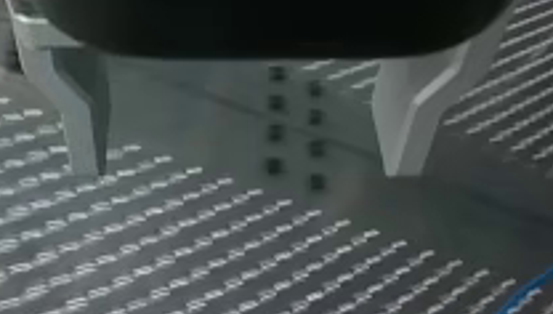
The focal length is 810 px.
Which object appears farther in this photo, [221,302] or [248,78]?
[248,78]

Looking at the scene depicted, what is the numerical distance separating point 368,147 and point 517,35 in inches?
11.33

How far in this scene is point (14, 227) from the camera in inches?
15.24

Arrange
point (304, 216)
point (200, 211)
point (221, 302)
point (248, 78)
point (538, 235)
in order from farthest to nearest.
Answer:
point (538, 235) → point (248, 78) → point (304, 216) → point (200, 211) → point (221, 302)

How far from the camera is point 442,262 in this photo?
0.522 meters

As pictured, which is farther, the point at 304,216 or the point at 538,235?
the point at 538,235

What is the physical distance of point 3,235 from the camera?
0.381m

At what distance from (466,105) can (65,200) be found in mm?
362

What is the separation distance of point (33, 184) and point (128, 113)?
0.284ft

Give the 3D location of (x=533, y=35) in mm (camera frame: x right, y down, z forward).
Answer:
(239, -114, 792)

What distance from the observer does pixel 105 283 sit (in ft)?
1.290

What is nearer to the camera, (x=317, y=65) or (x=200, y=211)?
(x=200, y=211)

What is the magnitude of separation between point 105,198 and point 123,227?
0.020m

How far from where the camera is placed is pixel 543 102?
2.349ft

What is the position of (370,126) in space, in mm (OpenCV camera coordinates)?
(66, -22, 580)

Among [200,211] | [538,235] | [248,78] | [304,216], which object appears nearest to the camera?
[200,211]

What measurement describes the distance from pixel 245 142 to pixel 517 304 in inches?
7.76

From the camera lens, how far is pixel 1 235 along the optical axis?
0.381 metres

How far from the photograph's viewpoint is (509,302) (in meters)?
0.528

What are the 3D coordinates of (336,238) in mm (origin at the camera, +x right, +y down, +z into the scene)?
(35, 48, 491)

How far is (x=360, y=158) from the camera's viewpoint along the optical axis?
551 mm

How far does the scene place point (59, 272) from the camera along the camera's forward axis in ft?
1.259
